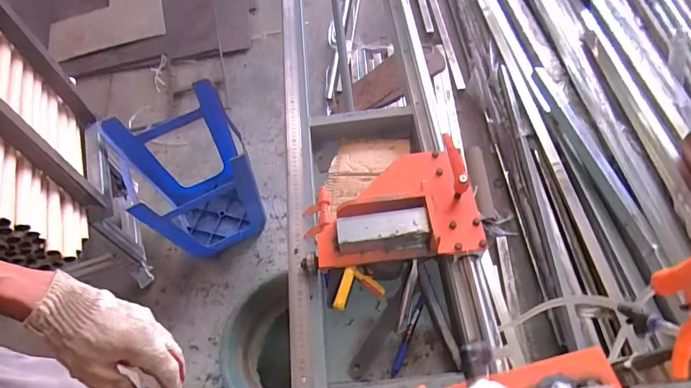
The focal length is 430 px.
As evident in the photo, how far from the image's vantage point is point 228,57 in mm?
1825

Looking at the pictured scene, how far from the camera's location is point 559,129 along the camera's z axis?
145.2 centimetres

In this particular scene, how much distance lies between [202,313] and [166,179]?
0.433 meters

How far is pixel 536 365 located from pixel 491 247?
3.410ft

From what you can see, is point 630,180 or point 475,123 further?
point 475,123

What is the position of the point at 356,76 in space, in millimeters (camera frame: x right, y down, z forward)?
(46, -491, 1811)

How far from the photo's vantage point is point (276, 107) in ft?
5.380

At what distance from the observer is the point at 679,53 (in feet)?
4.686

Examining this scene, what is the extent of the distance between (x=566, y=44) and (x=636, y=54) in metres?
0.221

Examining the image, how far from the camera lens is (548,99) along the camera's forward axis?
144.2 cm

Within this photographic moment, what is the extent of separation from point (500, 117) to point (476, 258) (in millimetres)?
977

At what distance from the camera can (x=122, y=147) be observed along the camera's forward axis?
1.250 metres

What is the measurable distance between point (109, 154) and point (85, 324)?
0.978 m

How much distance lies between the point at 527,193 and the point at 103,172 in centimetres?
126.8

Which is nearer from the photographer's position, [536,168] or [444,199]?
[444,199]

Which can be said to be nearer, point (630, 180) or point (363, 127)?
point (363, 127)

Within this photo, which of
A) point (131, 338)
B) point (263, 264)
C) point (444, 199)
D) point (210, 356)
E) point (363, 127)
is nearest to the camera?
point (131, 338)

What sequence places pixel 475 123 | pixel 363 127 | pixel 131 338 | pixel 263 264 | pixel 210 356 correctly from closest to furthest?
pixel 131 338
pixel 363 127
pixel 210 356
pixel 263 264
pixel 475 123

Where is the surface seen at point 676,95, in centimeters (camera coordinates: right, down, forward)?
(102.7, -30.6, 134.6)

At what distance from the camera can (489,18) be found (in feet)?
6.308

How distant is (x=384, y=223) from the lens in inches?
23.79

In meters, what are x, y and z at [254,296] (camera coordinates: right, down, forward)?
(-0.259, 0.290, 1.231)

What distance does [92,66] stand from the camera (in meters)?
1.767
